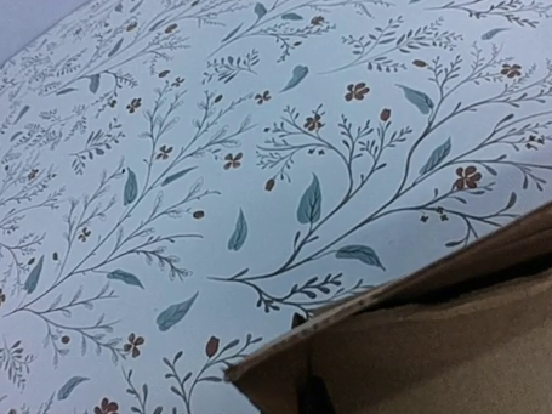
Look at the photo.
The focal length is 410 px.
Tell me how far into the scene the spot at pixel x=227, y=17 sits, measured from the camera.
Maybe 36.3 centimetres.
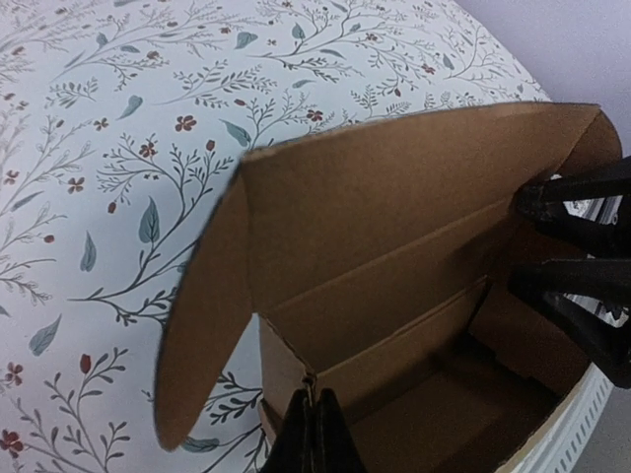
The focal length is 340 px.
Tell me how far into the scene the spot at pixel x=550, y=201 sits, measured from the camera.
Maybe 12.3 centimetres.
